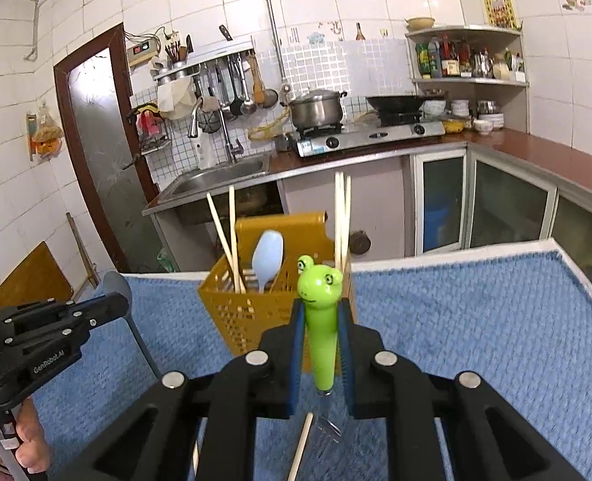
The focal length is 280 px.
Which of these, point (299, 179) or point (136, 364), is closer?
point (136, 364)

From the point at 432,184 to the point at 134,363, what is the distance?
4.195 ft

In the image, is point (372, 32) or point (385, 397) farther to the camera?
point (372, 32)

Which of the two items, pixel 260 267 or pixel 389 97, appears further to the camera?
pixel 389 97

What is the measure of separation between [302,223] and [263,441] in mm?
238

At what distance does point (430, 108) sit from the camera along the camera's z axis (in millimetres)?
1320

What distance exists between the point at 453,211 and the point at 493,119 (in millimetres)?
666

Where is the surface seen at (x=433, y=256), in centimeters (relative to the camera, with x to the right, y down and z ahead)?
(23.8, 2.8, 43.7)

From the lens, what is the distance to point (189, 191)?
1.118 meters

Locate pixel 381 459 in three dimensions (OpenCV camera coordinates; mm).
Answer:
(74, 205, 188)

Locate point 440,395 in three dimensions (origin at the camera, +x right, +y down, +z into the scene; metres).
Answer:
(0.039, 0.044, 0.060)

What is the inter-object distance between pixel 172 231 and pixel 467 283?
1191 mm

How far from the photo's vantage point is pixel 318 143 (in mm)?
1085

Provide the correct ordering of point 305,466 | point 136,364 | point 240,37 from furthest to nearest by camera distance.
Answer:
1. point 240,37
2. point 136,364
3. point 305,466

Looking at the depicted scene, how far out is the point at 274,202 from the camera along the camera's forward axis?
4.173 ft

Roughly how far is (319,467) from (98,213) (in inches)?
81.69

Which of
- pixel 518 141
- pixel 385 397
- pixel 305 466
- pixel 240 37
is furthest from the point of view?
pixel 240 37

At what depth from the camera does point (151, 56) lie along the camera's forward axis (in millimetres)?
1169

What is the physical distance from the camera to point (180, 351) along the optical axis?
365mm

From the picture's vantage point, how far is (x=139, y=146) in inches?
57.23

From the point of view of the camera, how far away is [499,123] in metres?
1.207

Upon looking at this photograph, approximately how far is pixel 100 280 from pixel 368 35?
8.496 ft

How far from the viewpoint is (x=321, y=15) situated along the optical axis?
3.921ft
